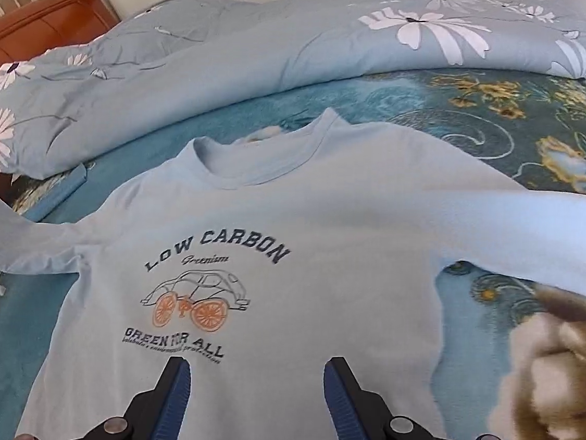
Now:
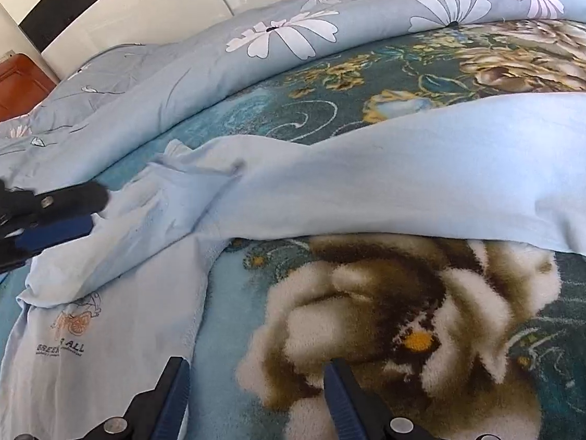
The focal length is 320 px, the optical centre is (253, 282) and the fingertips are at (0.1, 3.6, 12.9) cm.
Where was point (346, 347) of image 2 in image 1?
[574, 402]
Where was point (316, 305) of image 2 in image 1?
[552, 358]
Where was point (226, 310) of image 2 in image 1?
[466, 347]
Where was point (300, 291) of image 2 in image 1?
[538, 341]
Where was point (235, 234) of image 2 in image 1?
[465, 258]
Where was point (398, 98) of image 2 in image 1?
[565, 151]
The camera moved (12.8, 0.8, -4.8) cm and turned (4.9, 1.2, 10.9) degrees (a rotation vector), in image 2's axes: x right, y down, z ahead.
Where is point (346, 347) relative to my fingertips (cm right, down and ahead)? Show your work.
Match in image 1: (574, 402)
Lens distortion: too large to triangulate
Depth by eye ≈ 13.5 cm
Right of the camera ≈ 4.1 cm
Down from the camera ≈ 2.9 cm
Offset = (right, down, depth) - fingertips = (4.1, 2.9, 13.5) - (0.1, 3.6, 12.9) = (4.0, -0.7, 0.6) cm
Would the fingertips close on that exact spot? maybe
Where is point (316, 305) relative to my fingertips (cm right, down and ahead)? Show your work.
Match in image 1: (552, 358)
Lens distortion: too large to triangulate
Depth by eye ≈ 15.6 cm
Right of the camera = (x - centre x) · depth / focal length = (316 - 253) · 15.6 / 320 = 3.1 cm
Down from the camera = (y - centre y) · depth / focal length = (305 - 282) · 15.6 / 320 = 1.1 cm
Offset = (right, down, depth) - fingertips = (3.1, 1.1, 15.6) - (0.1, 3.6, 12.9) = (3.0, -2.5, 2.7) cm
Would the fingertips close on that exact spot? no
